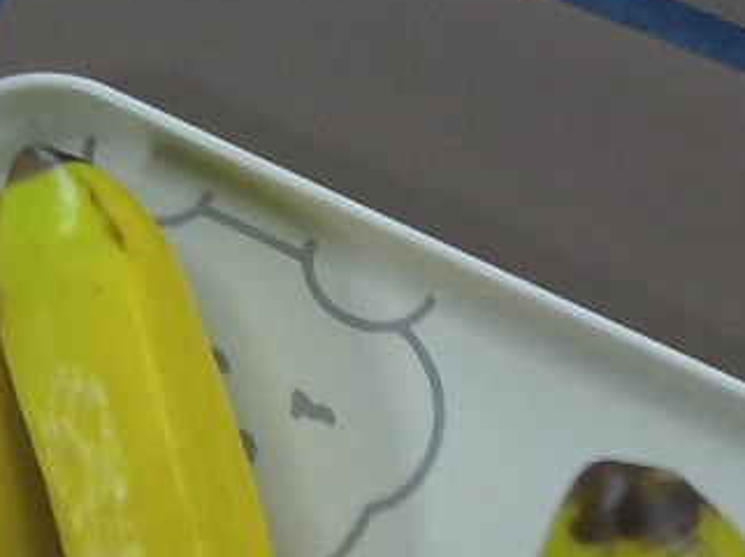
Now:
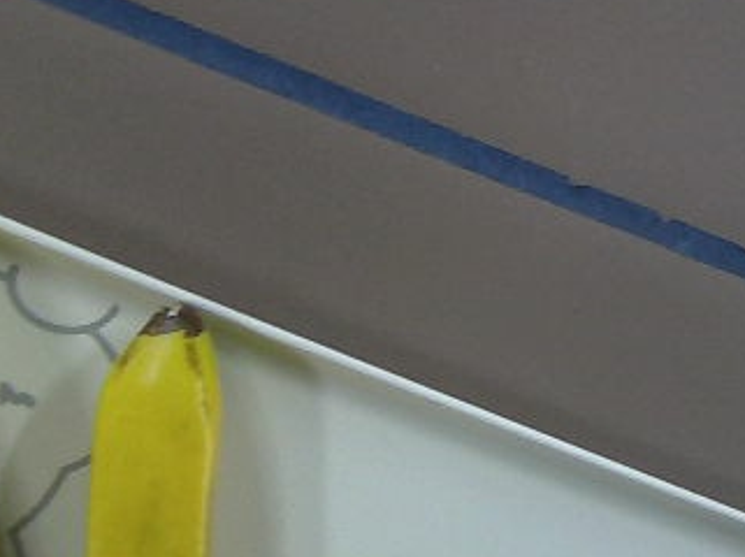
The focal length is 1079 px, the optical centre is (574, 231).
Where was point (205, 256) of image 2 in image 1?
[541, 235]
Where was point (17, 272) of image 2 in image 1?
[314, 250]
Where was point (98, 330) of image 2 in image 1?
[410, 328]
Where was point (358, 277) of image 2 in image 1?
[736, 266]
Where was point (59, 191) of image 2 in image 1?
[366, 151]
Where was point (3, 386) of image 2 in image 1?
[298, 395]
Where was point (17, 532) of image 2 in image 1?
out of view
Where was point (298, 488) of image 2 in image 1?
hidden
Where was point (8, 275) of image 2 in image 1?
[303, 252]
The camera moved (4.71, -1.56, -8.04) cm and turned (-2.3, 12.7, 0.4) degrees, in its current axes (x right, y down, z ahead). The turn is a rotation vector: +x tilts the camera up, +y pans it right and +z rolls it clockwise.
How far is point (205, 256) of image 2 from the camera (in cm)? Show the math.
Match in image 1: (541, 235)
Lens distortion: small
Without the rotation = (541, 235) rotated by (2.3, -12.7, -0.4) degrees = (296, 192)
Parallax in x = 296 - 205 = 91 px
Pixels from centre = 296 - 574 = -278 px
Depth = (focal length * move right - pixels from centre * move ahead) / parallax = (1079 * 4.71 - (-278) * (-8.04)) / 91 = (5082.09 - 2235.12) / 91 = 2846.97 / 91 = 31.3 cm
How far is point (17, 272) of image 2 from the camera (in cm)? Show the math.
Match in image 1: (314, 250)
Lens distortion: small
Without the rotation = (314, 250) rotated by (2.3, -12.7, -0.4) degrees = (42, 209)
Parallax in y = 209 - 272 = -63 px
Pixels from centre = 209 - 231 = -22 px
Depth = (focal length * move down - pixels from centre * move ahead) / parallax = (1079 * (-1.56) - (-22) * (-8.04)) / (-63) = (-1683.24 - 176.88) / (-63) = -1860.12 / (-63) = 29.5 cm
